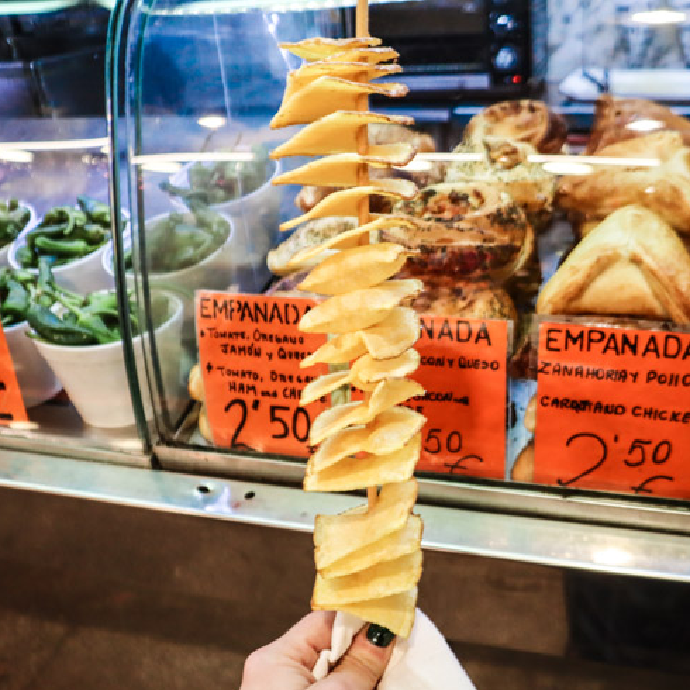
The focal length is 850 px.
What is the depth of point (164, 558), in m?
0.749
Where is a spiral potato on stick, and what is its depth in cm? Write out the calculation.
Pixel: (356, 327)
Endpoints: (362, 0), (385, 625)
Span in pixels = sqrt((385 - 362)**2 + (625 - 0)**2) = 625 px
Physical span ~ 31.5 cm
Distance = focal length * physical span / span in pixels = 850 * 31.5 / 625 = 42.8 cm
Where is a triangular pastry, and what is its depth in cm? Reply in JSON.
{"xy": [630, 273], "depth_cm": 64.5}
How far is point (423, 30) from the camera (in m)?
0.869
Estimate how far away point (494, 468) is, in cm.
67.7
